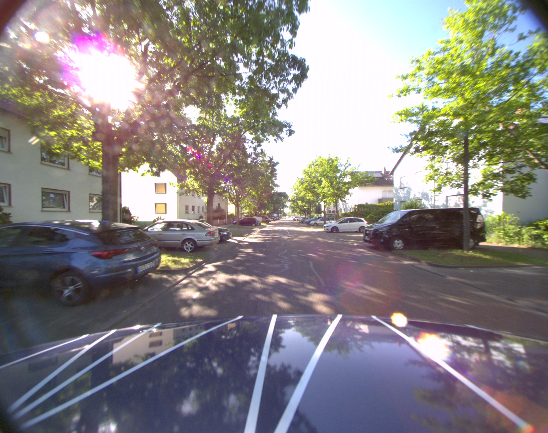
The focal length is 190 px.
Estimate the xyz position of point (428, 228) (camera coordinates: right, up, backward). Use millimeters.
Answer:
(6839, -453, -8555)

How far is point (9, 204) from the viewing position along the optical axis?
10.0 m

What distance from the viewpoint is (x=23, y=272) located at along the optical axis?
10.5 feet

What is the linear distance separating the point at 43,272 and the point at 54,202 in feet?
45.4

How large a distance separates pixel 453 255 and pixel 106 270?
10.6 m

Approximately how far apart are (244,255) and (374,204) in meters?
25.1

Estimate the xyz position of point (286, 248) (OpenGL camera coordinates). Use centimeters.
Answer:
(61, -156, -1021)

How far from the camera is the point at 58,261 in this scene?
129 inches

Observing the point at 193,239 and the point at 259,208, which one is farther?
the point at 259,208

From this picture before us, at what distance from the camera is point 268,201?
157 ft

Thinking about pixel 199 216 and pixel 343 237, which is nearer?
pixel 343 237

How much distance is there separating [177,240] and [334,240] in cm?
1009

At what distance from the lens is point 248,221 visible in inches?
1165

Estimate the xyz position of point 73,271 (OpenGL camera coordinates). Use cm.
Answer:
(-336, -88, -321)

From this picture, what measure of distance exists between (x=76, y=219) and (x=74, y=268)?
47.6 feet

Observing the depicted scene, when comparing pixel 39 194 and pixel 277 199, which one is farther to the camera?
pixel 277 199

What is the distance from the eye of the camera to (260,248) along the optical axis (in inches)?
398

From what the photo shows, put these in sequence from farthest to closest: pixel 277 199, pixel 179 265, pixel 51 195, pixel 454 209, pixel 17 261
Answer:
pixel 277 199, pixel 454 209, pixel 51 195, pixel 179 265, pixel 17 261

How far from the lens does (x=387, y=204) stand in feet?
90.3

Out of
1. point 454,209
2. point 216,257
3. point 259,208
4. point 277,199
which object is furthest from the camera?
point 277,199

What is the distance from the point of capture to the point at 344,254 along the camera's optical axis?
28.3ft

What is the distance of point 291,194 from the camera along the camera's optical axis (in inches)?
2125

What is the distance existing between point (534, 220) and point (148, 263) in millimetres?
20505
